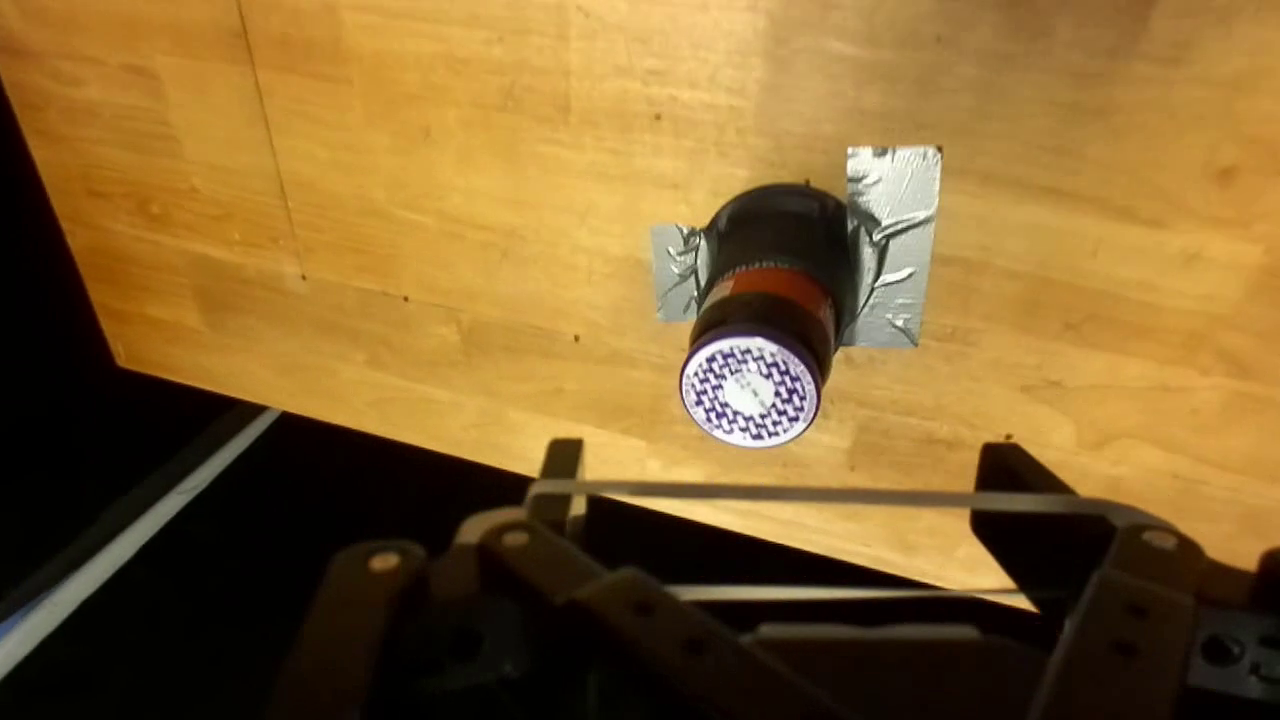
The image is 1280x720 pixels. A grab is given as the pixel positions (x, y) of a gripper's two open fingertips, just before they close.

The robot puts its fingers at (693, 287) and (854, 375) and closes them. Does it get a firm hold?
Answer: Yes

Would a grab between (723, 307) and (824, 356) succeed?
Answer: No

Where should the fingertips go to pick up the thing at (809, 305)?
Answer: [[676, 315], [853, 365]]

